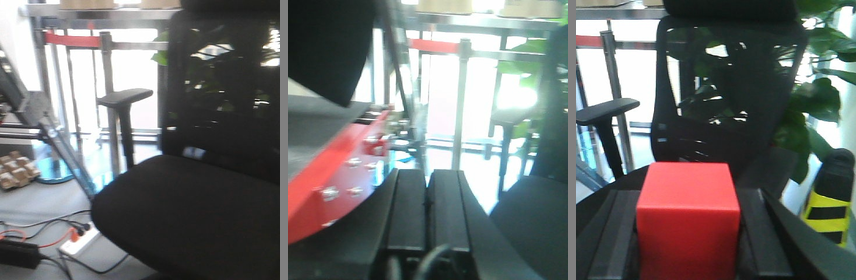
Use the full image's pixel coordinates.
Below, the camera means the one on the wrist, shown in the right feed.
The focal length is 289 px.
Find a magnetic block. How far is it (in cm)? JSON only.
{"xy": [688, 219], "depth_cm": 8.2}
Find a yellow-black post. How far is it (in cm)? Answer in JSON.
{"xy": [827, 205], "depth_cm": 84.9}
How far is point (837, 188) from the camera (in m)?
0.822
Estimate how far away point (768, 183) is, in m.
0.533
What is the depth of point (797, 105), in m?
1.008
